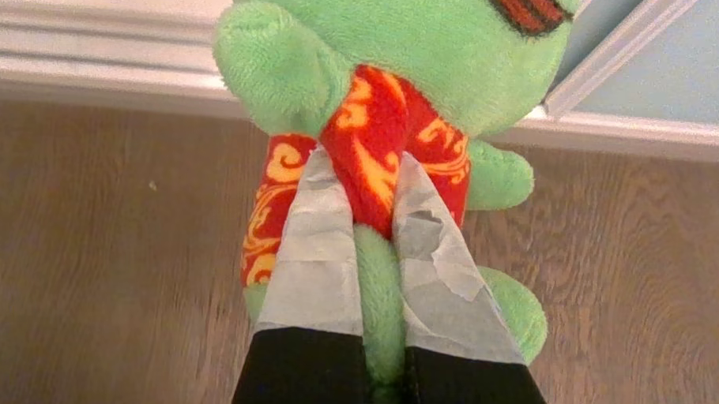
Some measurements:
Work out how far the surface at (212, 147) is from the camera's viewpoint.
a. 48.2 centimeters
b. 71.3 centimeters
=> b
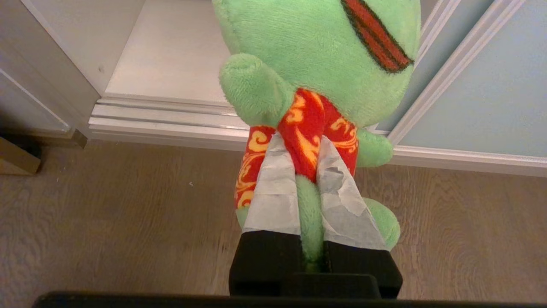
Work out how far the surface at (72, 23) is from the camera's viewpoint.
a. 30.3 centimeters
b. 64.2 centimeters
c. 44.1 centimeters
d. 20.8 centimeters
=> b
